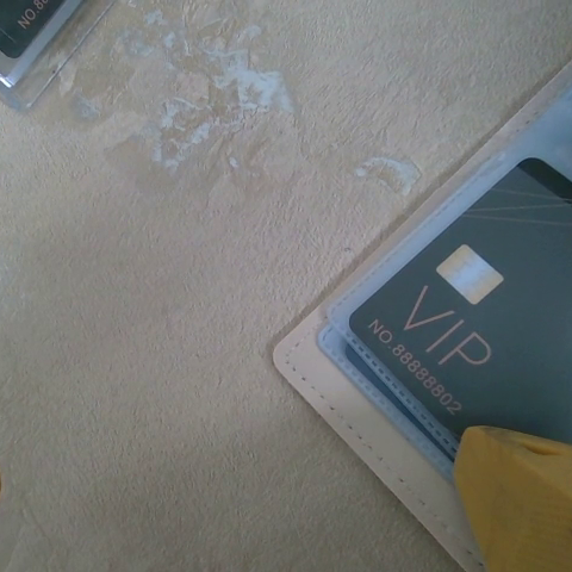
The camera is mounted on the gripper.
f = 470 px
### Is the dark grey VIP card @ [486, 324] located at a straight-line distance greater than 2 inches from the gripper's fingertips? Answer in JSON.
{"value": true}

### The dark grey VIP card @ [486, 324]: which way does the black VIP card @ [10, 23] have to move to get there, right or left? Answer in JSON.
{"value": "right"}

### Which direction on screen, down or up, brings the black VIP card @ [10, 23] to the dark grey VIP card @ [486, 324]? Answer in JSON.
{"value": "down"}

